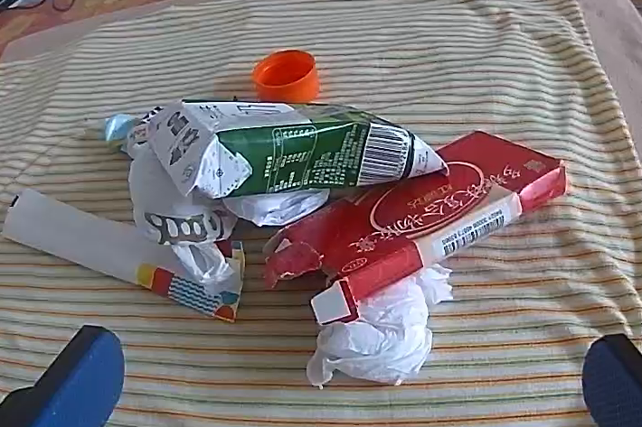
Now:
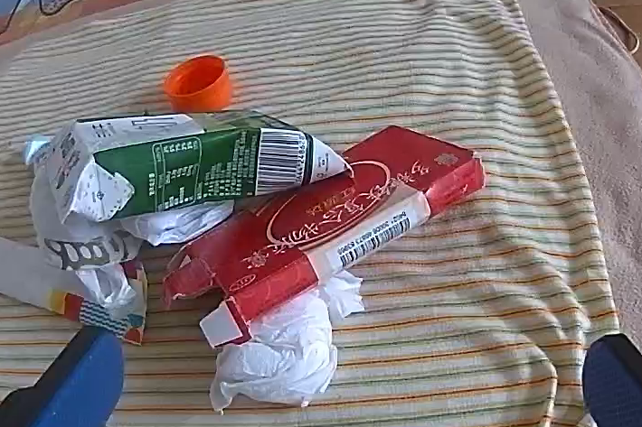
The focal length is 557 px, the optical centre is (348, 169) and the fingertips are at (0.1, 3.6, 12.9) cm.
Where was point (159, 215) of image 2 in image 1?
[267, 197]
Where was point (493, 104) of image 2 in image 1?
[565, 118]
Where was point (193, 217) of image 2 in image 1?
[293, 201]
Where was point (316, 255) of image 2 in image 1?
[422, 244]
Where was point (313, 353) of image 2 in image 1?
[413, 335]
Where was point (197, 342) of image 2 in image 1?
[291, 321]
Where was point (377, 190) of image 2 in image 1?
[474, 189]
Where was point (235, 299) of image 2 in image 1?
[348, 279]
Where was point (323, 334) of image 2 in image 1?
[421, 318]
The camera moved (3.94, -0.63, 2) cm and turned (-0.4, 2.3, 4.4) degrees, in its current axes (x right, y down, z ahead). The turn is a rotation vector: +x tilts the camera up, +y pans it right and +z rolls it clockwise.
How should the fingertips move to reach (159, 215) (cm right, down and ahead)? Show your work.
In image 1: (267, 197)
Lens distortion: too large to triangulate
Depth ≈ 25.3 cm
Right of the camera ≈ -9.0 cm
Down from the camera ≈ 2.2 cm
From the fingertips = (right, down, depth) − fingertips = (-9.0, 2.2, 25.3) − (0.1, 3.6, 12.9) = (-9.1, -1.4, 12.4) cm
Would closing now pinch that exact spot? no
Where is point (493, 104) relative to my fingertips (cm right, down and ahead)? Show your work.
In image 1: (565, 118)
Lens distortion: too large to triangulate
Depth ≈ 35.2 cm
Right of the camera ≈ 9.4 cm
Down from the camera ≈ -4.3 cm
From the fingertips = (right, down, depth) − fingertips = (9.4, -4.3, 35.2) − (0.1, 3.6, 12.9) = (9.3, -7.9, 22.3) cm
Would closing now pinch that exact spot? no
